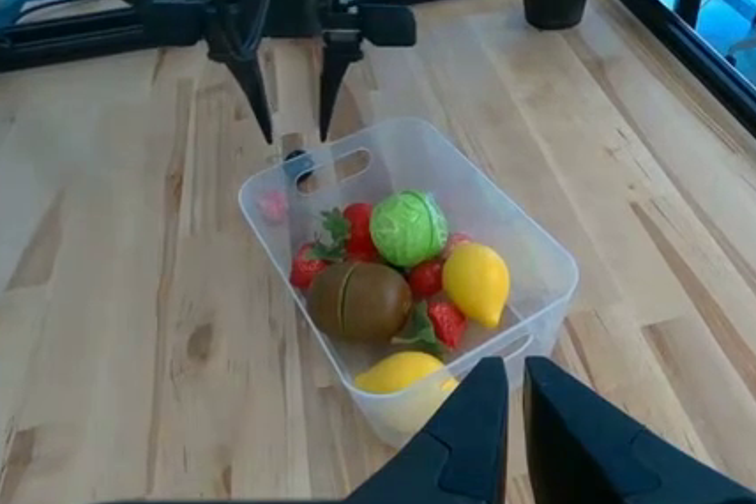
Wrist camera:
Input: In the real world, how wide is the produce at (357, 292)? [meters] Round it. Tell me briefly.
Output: About 0.07 m across.
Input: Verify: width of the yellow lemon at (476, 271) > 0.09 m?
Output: No
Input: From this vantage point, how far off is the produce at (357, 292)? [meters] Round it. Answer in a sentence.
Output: It's roughly 0.35 m from the lens.
